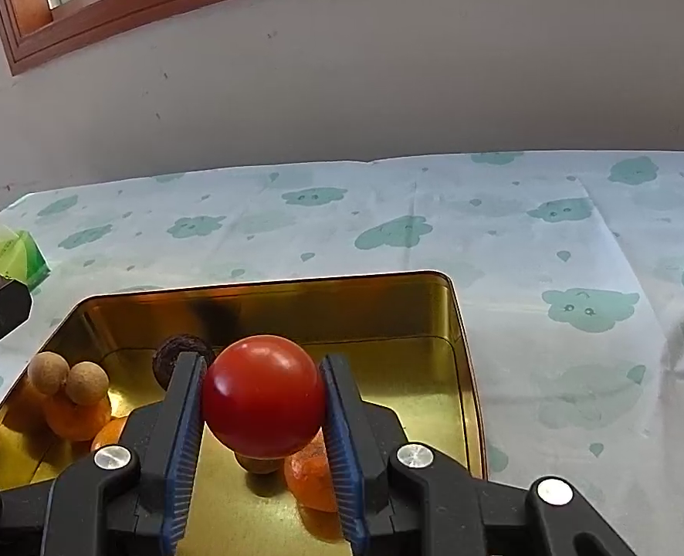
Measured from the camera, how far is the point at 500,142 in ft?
1.96

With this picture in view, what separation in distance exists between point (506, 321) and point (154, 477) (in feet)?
0.84

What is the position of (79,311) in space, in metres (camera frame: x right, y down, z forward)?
(-0.171, 0.024, 0.279)

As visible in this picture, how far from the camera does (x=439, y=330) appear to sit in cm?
27.5

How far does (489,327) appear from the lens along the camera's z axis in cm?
28.9

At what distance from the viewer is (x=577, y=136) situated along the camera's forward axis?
0.56 m

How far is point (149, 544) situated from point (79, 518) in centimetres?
1.2

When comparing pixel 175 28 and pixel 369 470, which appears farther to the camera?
pixel 175 28

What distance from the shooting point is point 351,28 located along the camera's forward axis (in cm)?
56.4

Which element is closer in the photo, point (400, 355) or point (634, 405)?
point (634, 405)

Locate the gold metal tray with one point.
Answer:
(465, 378)

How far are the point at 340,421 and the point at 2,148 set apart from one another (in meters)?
1.10

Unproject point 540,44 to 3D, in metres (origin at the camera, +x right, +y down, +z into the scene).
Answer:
(0.262, -0.283, 0.511)

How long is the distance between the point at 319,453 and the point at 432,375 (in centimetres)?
9.3

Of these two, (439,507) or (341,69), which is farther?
(341,69)

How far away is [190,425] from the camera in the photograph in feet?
0.30

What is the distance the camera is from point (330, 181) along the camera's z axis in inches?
20.00

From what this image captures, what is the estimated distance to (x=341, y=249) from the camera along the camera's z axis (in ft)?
1.29
